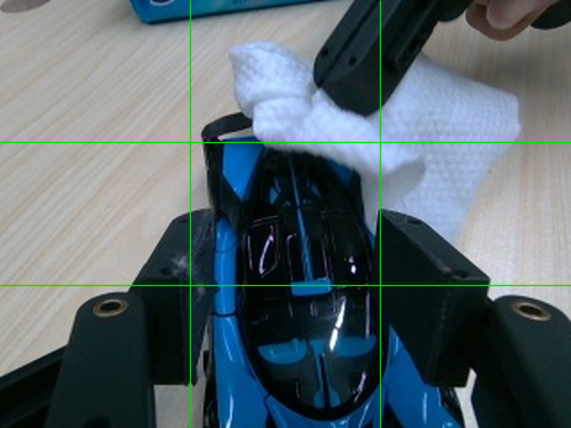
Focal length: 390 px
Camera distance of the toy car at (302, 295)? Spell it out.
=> Eleven centimetres.
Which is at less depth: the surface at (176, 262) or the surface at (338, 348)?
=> The surface at (176, 262).
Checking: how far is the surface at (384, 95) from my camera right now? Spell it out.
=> Thirteen centimetres.
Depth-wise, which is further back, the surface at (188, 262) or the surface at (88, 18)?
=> The surface at (88, 18).
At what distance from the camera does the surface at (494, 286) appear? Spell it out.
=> Fifteen centimetres.
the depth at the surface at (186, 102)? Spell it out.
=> Twenty-three centimetres.
